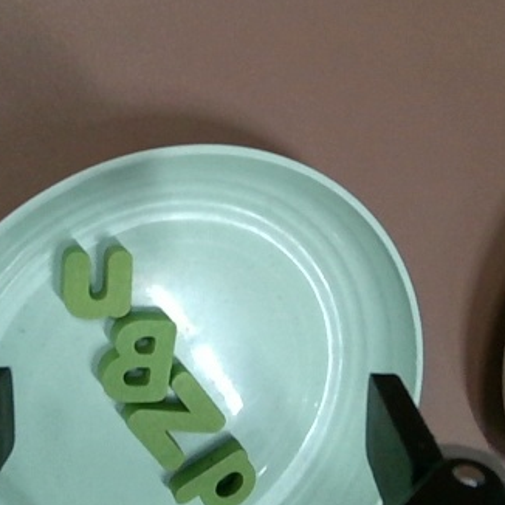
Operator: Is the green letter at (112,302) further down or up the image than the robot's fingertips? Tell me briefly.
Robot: In the image, the green letter at (112,302) appears further up.
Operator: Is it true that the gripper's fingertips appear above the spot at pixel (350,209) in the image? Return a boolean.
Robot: False.
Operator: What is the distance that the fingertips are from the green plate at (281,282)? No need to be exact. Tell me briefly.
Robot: 8 cm, roughly.
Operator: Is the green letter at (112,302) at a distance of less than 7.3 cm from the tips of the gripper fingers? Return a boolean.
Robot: true
